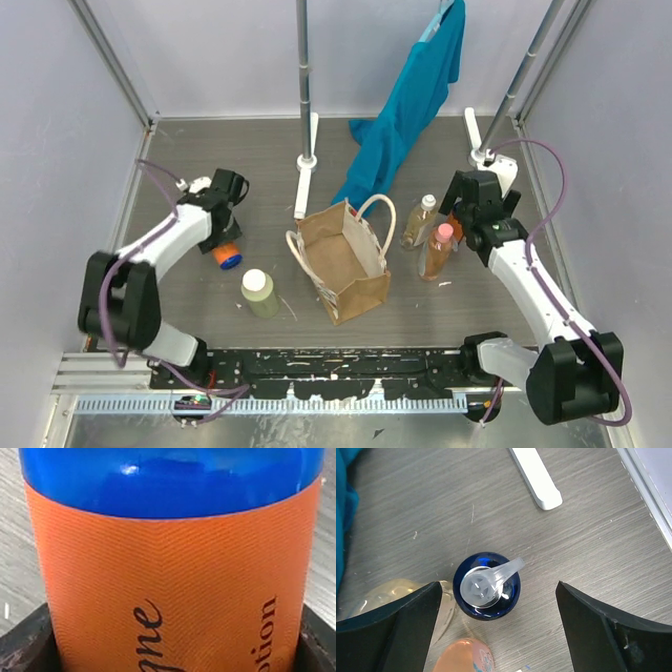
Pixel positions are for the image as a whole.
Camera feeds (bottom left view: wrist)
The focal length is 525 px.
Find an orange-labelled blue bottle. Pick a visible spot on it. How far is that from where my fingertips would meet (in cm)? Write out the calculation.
Where the fingertips would meet: at (176, 611), depth ≈ 14.9 cm
Orange-labelled blue bottle: at (171, 471), depth ≈ 7.5 cm
Ahead = object depth - fingertip depth = 7.5 - 14.9 = -7.4 cm
Right of the fingertips ≈ 0.0 cm
Down from the fingertips ≈ -2.8 cm
Total distance = √(ahead² + right² + down²) = √((-7.4)² + 0.0² + (-2.8)²) = 7.9 cm
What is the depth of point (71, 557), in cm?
8.7
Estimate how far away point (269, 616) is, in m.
0.094
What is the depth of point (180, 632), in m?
0.088
